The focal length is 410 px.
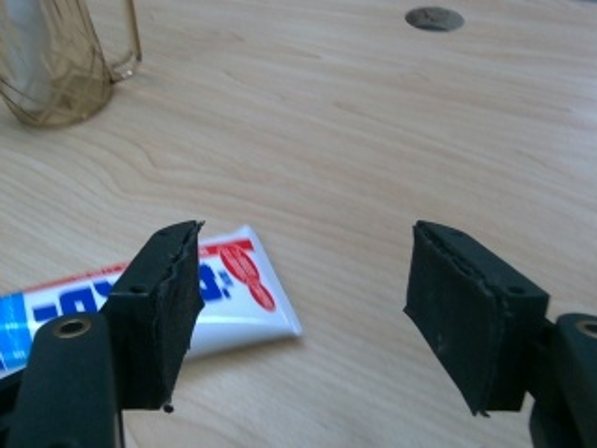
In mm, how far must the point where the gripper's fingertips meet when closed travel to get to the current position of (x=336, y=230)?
99

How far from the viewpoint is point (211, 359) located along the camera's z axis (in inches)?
6.50

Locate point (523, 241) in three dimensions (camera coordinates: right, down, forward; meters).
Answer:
(0.110, 0.009, 0.207)

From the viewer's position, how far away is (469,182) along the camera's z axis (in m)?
0.23

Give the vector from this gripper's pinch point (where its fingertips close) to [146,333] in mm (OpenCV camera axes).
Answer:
(-27, 10, -44)

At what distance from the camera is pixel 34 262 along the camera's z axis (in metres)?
0.19

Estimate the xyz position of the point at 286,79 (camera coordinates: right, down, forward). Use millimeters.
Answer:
(-9, -107, 300)

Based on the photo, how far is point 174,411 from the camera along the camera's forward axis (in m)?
0.15

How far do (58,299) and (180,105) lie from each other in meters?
0.18

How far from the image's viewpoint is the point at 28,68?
231 mm

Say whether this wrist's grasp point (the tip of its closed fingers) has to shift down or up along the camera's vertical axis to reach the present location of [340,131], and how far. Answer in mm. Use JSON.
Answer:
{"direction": "up", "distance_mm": 67}

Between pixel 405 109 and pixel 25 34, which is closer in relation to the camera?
pixel 25 34

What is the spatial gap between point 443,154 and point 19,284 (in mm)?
241

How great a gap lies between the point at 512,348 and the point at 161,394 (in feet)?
0.21

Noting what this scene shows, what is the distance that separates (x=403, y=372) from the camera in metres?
0.16

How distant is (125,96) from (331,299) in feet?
0.71

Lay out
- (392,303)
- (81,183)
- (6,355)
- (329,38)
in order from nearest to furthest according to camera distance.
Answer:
1. (6,355)
2. (392,303)
3. (81,183)
4. (329,38)

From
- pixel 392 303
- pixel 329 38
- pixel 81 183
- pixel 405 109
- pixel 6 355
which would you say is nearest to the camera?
pixel 6 355

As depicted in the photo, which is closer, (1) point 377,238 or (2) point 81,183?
(1) point 377,238

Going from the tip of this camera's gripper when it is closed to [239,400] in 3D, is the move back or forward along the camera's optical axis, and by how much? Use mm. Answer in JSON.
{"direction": "forward", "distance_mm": 43}

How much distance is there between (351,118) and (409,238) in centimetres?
10.1

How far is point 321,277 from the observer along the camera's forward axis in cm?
19.2

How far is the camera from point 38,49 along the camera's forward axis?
22.5 cm

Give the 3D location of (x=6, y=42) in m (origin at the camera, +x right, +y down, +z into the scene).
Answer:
(-0.166, -0.103, 0.216)

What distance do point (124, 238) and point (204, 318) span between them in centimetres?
7.8

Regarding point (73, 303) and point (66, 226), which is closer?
point (73, 303)

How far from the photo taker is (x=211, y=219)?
214 mm
